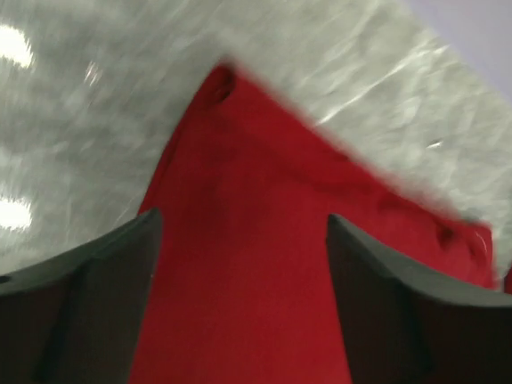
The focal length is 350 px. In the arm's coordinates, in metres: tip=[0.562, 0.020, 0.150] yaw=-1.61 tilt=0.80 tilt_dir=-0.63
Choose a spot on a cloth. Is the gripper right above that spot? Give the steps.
Cloth: pixel (247, 185)
Spot straight below the gripper: (165, 166)
Gap right in the picture: about 0.063 m
Gap up in the picture: about -0.021 m
Picture right, in the arm's axes = (cos(yaw), sin(yaw)) = (cos(-1.61), sin(-1.61)) = (-0.039, -0.999)
Picture up, in the arm's axes = (-sin(yaw), cos(yaw)) = (0.999, -0.039)
Move = gap right * picture right + gap up * picture up = 0.063 * (-0.039, -0.999) + (-0.021) * (0.999, -0.039) = (-0.023, -0.062) m
Target = tip + move = (0.562, 0.020) + (-0.023, -0.062) = (0.539, -0.042) m
Length of the move = sqrt((-0.023)^2 + (-0.062)^2) = 0.066 m
Lined up (within 0.02 m)? 0.066 >= 0.02, so no
